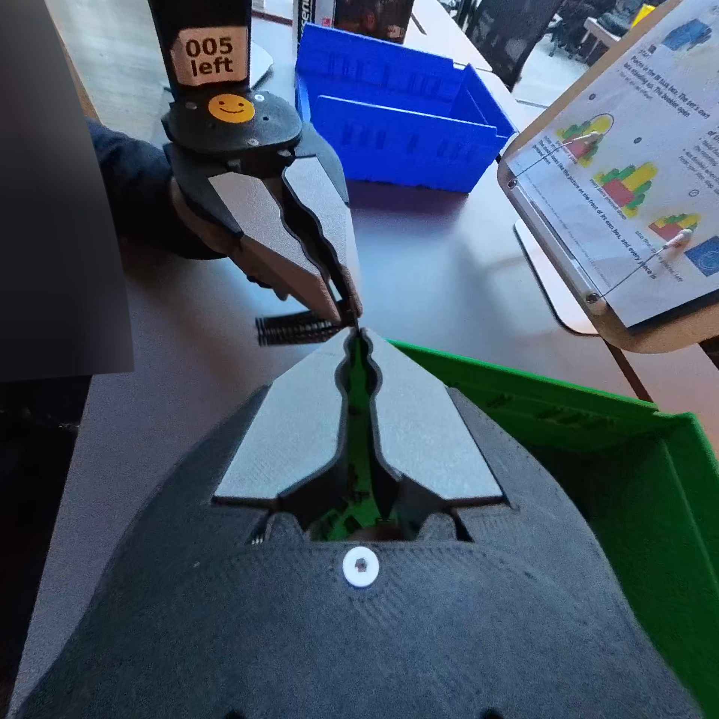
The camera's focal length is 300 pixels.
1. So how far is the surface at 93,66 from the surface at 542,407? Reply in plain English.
Between the surface at 93,66 and the surface at 542,407, the distance is 298.1 centimetres.
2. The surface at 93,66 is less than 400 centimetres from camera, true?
Yes
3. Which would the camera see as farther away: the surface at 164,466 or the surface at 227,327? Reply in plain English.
Depth comparison of the surface at 164,466 and the surface at 227,327: the farther is the surface at 227,327.
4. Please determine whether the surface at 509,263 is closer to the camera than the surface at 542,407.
No
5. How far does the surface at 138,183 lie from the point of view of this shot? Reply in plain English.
Looking through the camera, the surface at 138,183 is about 26.8 centimetres away.
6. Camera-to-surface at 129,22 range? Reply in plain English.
Seen from the camera, the surface at 129,22 lies at a depth of 217.2 centimetres.
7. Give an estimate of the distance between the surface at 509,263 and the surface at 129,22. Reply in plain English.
Between the surface at 509,263 and the surface at 129,22, the distance is 342.5 centimetres.
